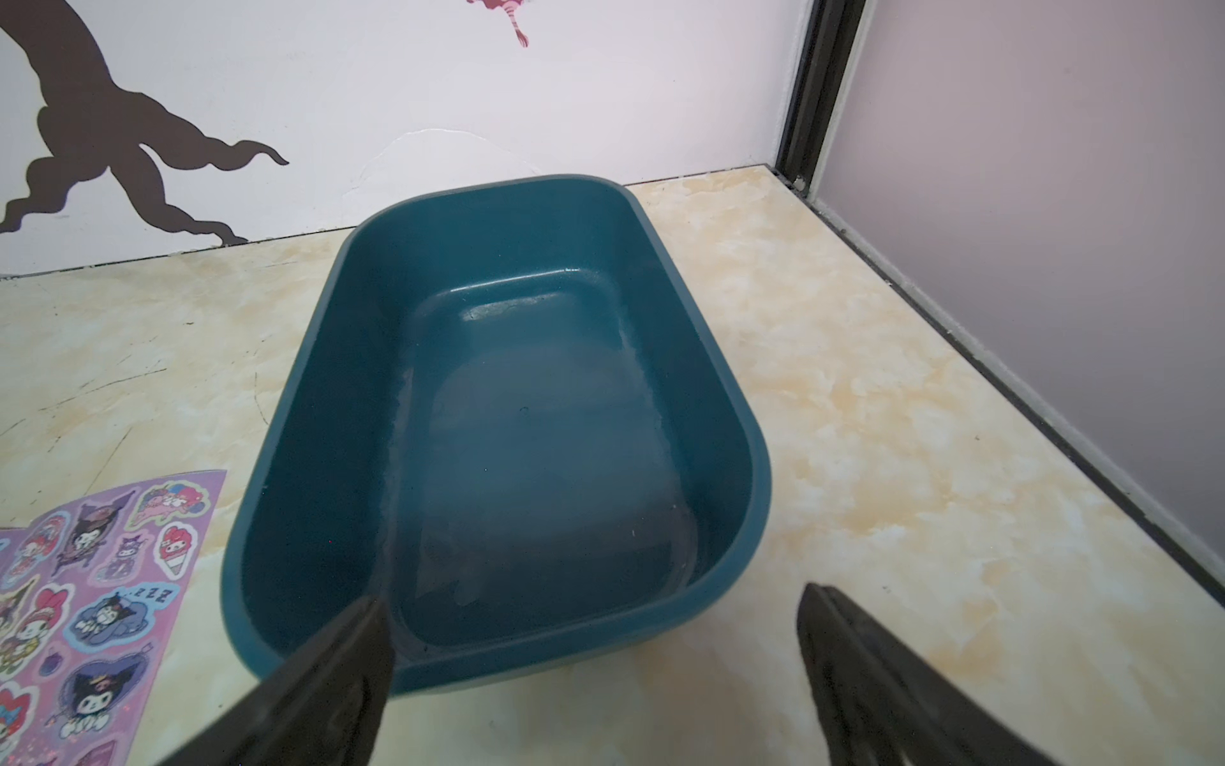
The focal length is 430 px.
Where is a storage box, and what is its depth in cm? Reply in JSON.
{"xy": [318, 411], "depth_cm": 17.2}
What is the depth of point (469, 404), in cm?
23.1
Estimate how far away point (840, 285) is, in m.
0.286
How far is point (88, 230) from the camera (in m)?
0.382
